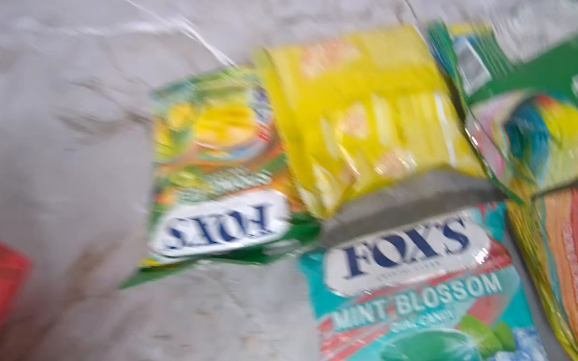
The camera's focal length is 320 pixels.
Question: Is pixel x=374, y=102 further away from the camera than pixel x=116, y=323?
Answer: no

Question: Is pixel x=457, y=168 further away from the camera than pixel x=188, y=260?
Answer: no

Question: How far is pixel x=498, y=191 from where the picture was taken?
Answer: around 8.0 inches

